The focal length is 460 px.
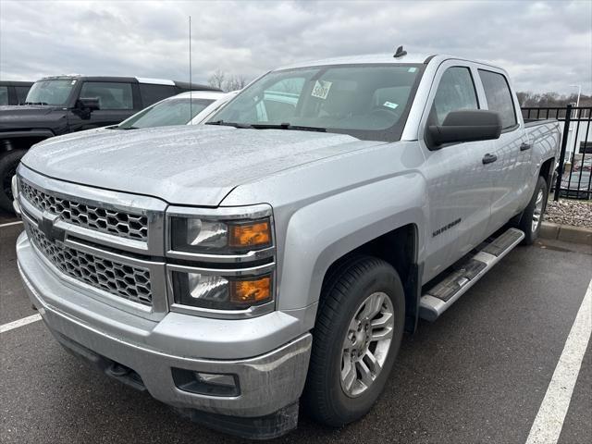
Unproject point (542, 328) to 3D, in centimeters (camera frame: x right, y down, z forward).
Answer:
(187, 81, 344)

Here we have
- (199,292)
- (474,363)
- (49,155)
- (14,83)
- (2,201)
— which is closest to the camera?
(199,292)

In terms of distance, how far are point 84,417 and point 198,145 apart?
156 centimetres

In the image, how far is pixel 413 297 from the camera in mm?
2613

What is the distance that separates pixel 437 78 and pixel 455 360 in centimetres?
184

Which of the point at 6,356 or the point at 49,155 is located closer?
the point at 49,155

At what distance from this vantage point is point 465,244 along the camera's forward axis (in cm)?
328

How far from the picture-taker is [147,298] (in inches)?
70.2

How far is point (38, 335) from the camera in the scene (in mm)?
3260

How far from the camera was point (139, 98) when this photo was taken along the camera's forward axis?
317 inches

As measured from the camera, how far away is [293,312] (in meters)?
1.75

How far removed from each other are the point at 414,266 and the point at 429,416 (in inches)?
31.5

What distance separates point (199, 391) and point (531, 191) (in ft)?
13.9

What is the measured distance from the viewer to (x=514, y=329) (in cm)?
342

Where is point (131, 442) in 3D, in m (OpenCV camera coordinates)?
(-0.81, 1.09, 2.24)

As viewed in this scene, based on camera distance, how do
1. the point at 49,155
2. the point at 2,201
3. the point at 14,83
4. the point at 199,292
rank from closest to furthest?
1. the point at 199,292
2. the point at 49,155
3. the point at 2,201
4. the point at 14,83

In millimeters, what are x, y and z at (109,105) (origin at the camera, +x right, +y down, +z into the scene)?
(-3156, -1966, 7707)

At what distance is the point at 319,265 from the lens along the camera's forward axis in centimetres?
180

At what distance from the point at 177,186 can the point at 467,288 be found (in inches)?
88.6

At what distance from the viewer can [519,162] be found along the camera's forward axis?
4027 mm

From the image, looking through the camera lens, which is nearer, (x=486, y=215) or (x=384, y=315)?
(x=384, y=315)

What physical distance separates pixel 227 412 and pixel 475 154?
7.68 ft

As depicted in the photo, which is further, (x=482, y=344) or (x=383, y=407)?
(x=482, y=344)
